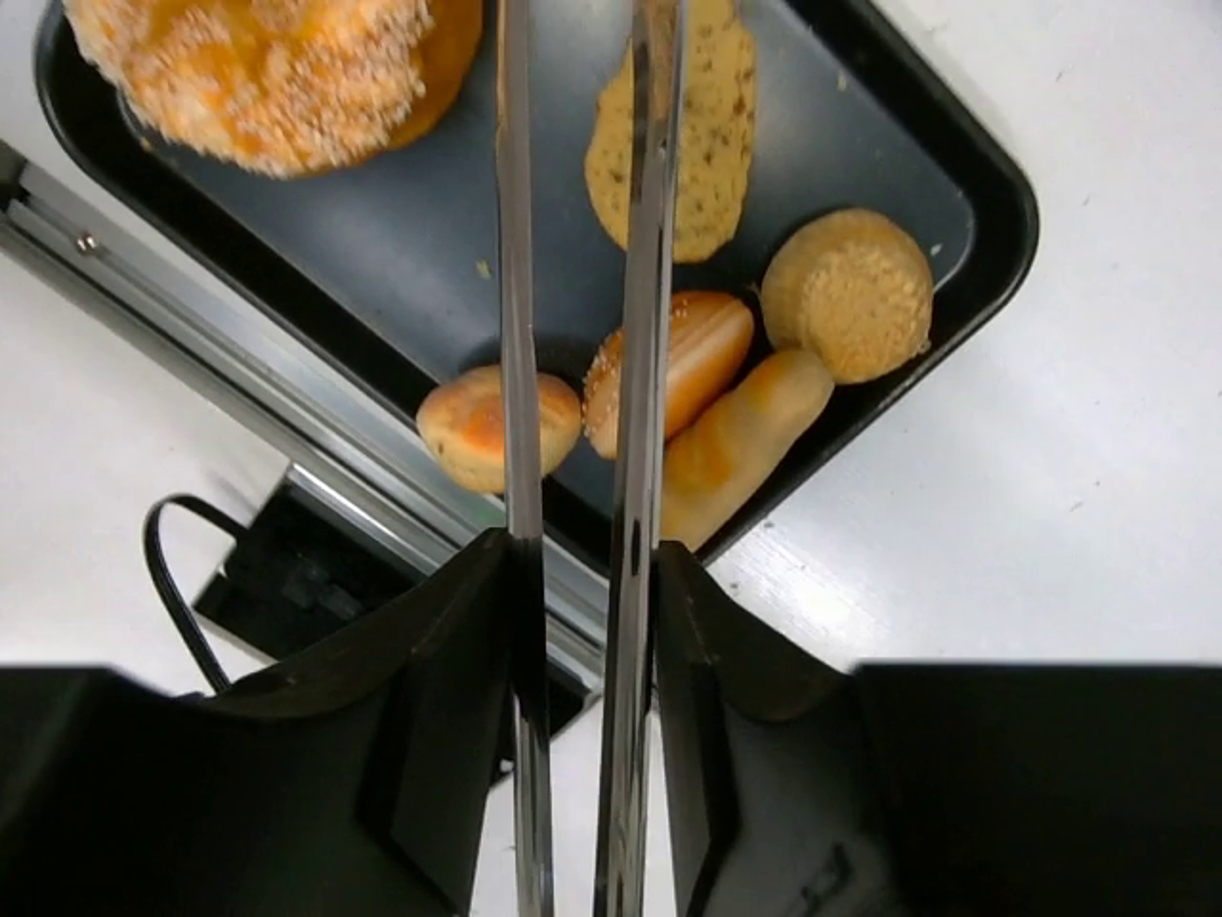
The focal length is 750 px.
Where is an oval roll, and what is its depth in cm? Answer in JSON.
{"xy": [697, 344], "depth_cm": 28.0}
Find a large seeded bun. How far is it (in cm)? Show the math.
Pixel: (289, 65)
Edges: (117, 89), (424, 89)
Size in pixels = 424 - 117 = 307 px
Actual size ≈ 9.4 cm
Distance from the camera = focal length · actual size / size in pixels = 750 · 9.4 / 307 = 23.0 cm
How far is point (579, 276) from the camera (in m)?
0.320
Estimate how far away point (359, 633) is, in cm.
9.4
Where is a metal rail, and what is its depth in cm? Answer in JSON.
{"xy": [193, 287], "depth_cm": 34.2}
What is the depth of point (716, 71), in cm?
26.3
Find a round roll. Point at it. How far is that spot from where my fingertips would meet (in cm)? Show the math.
Where the fingertips would meet: at (580, 549), depth ≈ 14.9 cm
Round roll: at (850, 291), depth ≈ 27.5 cm
Ahead = object depth - fingertip depth = 27.5 - 14.9 = 12.6 cm
Right of the fingertips ≈ 9.4 cm
Down from the fingertips ≈ -8.1 cm
Distance = √(ahead² + right² + down²) = √(12.6² + 9.4² + (-8.1)²) = 17.7 cm
